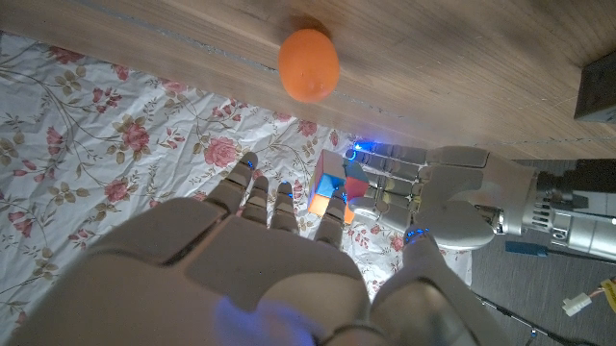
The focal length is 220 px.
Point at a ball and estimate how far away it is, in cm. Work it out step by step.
Location: (308, 65)
Opposite edges: (278, 66), (339, 66)
Apparent span = 339 - 278 = 61 px
Actual span ≈ 7.0 cm
Depth = focal length × actual span / apparent span = 220 × 7.0 / 61 = 25.2 cm
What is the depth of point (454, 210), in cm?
19.2
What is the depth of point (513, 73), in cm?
26.6
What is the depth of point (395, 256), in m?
0.809
